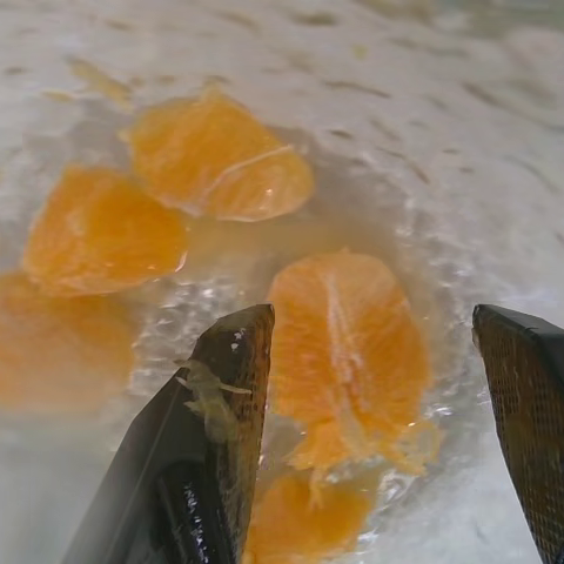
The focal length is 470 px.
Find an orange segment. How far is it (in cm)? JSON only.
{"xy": [102, 237], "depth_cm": 9.5}
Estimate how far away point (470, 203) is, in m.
0.119
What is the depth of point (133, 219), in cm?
9.7
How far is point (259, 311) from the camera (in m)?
0.103
